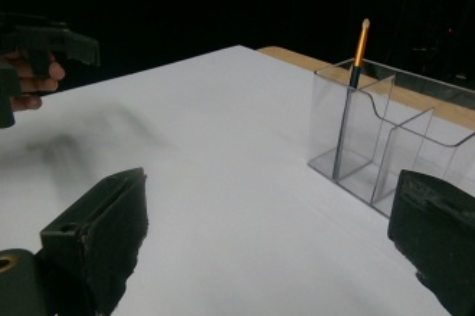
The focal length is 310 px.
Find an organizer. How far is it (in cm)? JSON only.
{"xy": [408, 122], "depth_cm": 24.5}
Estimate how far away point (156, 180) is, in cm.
33.0
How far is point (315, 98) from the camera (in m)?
0.285
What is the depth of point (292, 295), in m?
0.219
